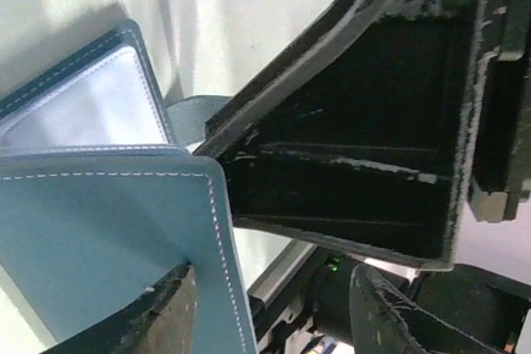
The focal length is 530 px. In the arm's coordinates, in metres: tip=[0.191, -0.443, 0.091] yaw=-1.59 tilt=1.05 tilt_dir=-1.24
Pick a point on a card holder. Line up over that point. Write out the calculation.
Card holder: at (93, 203)
Going straight down, the gripper lands at: (75, 200)
Error right in the image ≈ -0.025 m, ignoring height (the point only appears right of the landing spot because of the viewpoint)
Error up in the image ≈ 0.027 m
Image right, in the arm's axes = (cos(yaw), sin(yaw)) = (cos(-1.59), sin(-1.59)) = (-0.019, -1.000)
Image up, in the arm's axes = (-sin(yaw), cos(yaw)) = (1.000, -0.019)
Move = error right × image right + error up × image up = -0.025 × (-0.019, -1.000) + 0.027 × (1.000, -0.019) = (0.027, 0.024) m
Target = tip + move = (0.191, -0.443) + (0.027, 0.024) = (0.218, -0.419) m
Length of the move = √(0.027² + 0.024²) = 0.036 m
Lined up already (within 0.02 m)? 0.036 ≥ 0.02, so no
